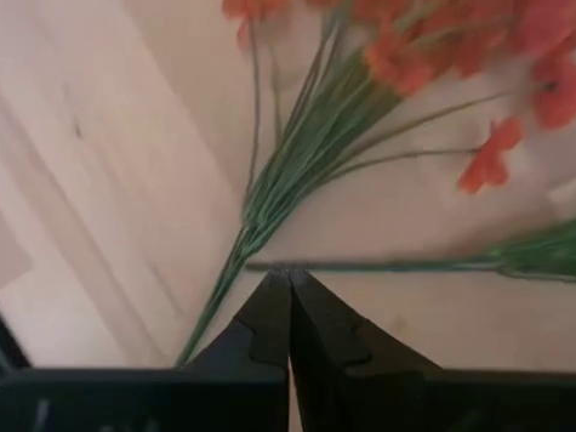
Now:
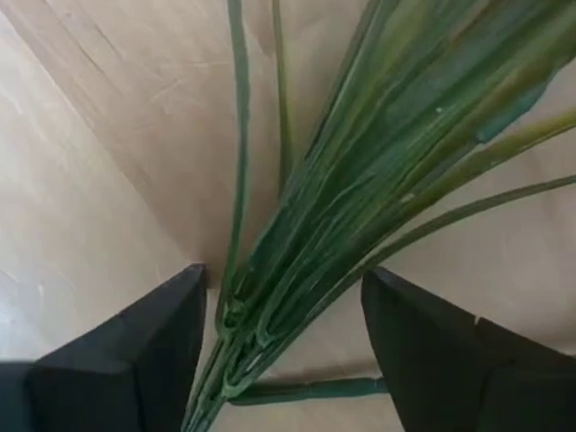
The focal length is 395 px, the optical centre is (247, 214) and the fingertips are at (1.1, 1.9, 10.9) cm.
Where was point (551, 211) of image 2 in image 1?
[417, 168]
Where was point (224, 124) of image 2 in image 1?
[248, 123]
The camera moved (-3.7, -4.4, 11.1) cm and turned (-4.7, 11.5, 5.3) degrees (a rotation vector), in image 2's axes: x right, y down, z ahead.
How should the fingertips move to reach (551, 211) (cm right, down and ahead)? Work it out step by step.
Same point in image 1: (417, 168)
Lens distortion: small
Corrected for the turn = (417, 168) rotated by (4.7, -11.5, -5.3) degrees = (325, 127)
Disparity in x = 325 - 551 = -226 px
Pixels from centre = 325 - 247 = 78 px
Depth = (focal length × move right - pixels from centre × move ahead) / disparity = (395 × (-3.7) - 78 × 11.1) / (-226) = (-1461.5 - 865.8) / (-226) = -2327.3 / (-226) = 10.3 cm
Right of the camera = (x - centre x) × depth / focal length = (551 - 247) × 10.3 / 395 = 7.9 cm
Down from the camera = (y - centre y) × depth / focal length = (211 - 214) × 10.3 / 395 = -0.1 cm
Offset = (right, down, depth) - fingertips = (7.9, -0.1, 10.3) - (1.1, 1.9, 10.9) = (6.8, -2.0, -0.6) cm
Would closing now pinch that exact spot? no
